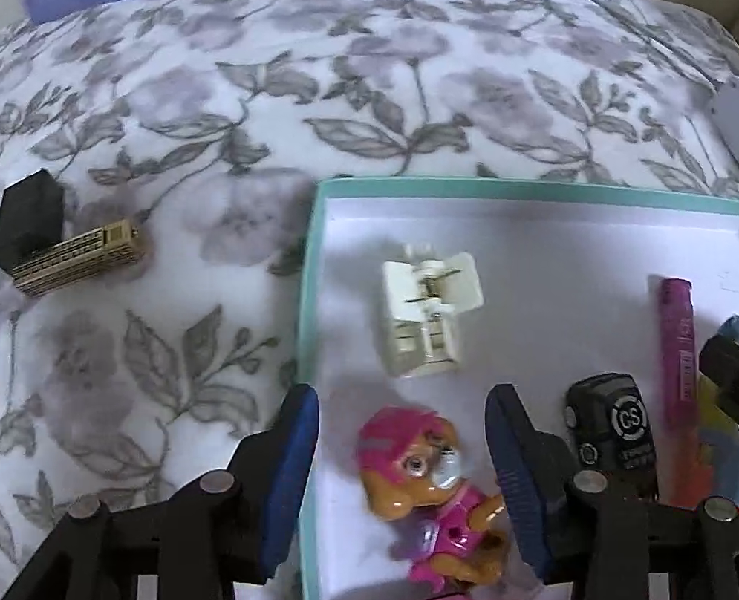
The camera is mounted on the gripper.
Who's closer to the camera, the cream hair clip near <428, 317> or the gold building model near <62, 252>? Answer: The cream hair clip.
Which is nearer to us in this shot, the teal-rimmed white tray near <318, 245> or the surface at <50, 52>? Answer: The teal-rimmed white tray near <318, 245>.
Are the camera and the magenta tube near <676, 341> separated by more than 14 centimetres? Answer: Yes.
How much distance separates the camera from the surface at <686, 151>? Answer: About 25 centimetres.
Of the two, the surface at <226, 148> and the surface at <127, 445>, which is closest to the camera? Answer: The surface at <127, 445>.
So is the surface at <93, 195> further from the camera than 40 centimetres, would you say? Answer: No.
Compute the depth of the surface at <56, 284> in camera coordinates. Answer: About 20 centimetres.
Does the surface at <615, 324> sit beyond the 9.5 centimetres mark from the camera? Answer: Yes.
